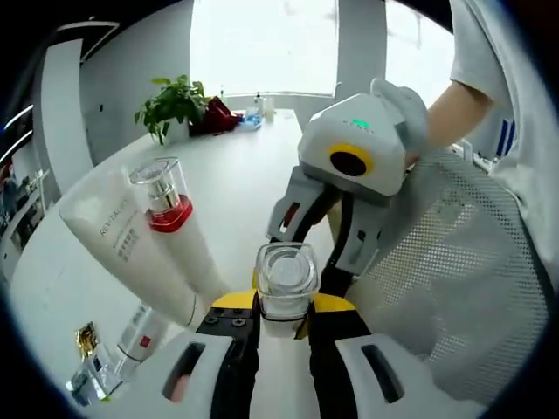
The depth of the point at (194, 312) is 15.3 centimetres.
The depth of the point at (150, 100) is 55.4 centimetres.
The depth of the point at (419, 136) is 8.3 centimetres.
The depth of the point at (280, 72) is 174.1 centimetres.
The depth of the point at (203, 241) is 16.7 centimetres.
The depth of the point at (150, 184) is 10.7 centimetres.
